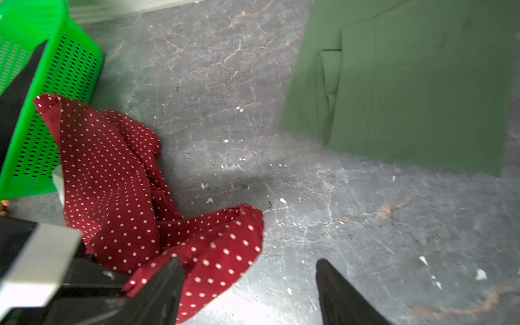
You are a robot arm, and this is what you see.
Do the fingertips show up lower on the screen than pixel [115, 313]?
no
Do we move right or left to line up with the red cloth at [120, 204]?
left
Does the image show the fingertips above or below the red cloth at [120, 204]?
below
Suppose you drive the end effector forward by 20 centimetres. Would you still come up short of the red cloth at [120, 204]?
no
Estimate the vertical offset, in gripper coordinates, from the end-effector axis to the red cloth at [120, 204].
down: 5.8 centimetres
